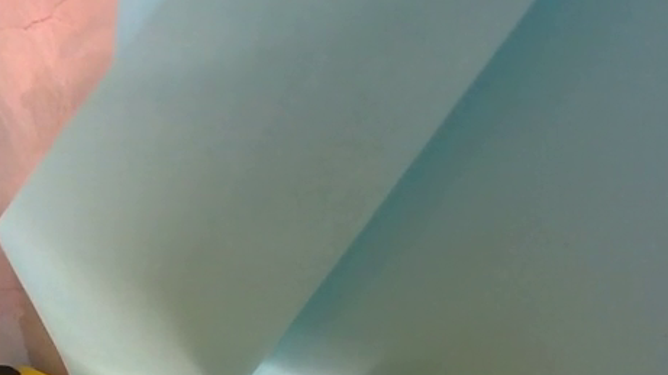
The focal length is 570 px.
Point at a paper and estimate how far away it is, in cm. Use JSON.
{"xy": [331, 22], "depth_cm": 6.3}
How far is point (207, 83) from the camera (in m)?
0.072
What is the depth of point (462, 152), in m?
0.069
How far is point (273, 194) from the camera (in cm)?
7.4
